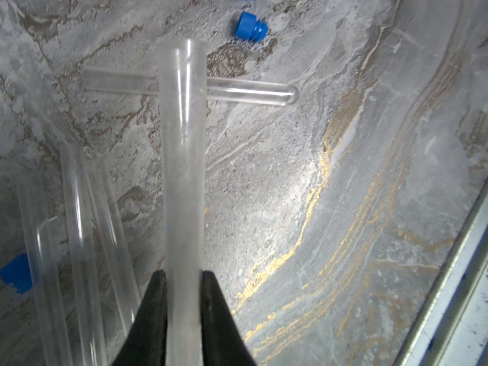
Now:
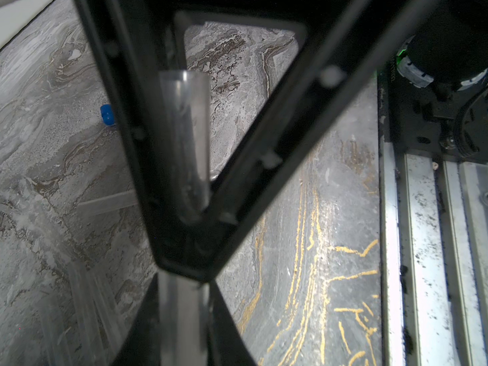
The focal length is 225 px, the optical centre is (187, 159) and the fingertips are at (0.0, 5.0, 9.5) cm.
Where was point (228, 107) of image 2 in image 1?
out of view
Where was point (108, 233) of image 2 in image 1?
[121, 121]
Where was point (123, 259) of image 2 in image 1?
[135, 160]
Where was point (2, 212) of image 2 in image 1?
out of view
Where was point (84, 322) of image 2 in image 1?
[75, 217]
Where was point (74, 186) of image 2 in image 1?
[80, 38]
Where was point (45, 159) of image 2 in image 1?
out of view
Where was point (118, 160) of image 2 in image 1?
[152, 23]
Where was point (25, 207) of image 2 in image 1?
[6, 45]
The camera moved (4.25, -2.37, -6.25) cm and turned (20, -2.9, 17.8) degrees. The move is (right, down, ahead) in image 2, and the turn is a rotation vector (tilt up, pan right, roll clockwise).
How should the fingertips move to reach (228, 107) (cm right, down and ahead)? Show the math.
Same point in image 1: out of view, so can't triangulate
Estimated depth ≈ 26.2 cm
Right of the camera ≈ 4.8 cm
Down from the camera ≈ -5.7 cm
From the fingertips = (right, down, depth) − fingertips = (4.8, -5.7, 26.2) − (0.0, 5.0, 9.5) = (4.8, -10.7, 16.7) cm
Between the fingers? no
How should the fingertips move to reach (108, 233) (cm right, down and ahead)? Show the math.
Same point in image 1: (121, 121)
Lens distortion: small
Without the rotation = (121, 121) rotated by (-20, 2.9, -17.8) degrees = (136, 220)
Disparity in x = 136 − 108 = 28 px
Pixels from centre = 136 − 187 = -51 px
Depth = (focal length × move right − pixels from centre × move ahead) ÷ disparity = (225 × 4.25 − (-51) × (-6.25)) ÷ 28 = (956.25 − 318.75) ÷ 28 = 637.5 ÷ 28 = 22.8 cm
Right of the camera ≈ -8.0 cm
Down from the camera ≈ 7.0 cm
From the fingertips = (right, down, depth) − fingertips = (-8.0, 7.0, 22.8) − (0.0, 5.0, 9.5) = (-8.0, 2.0, 13.3) cm
Between the fingers? no
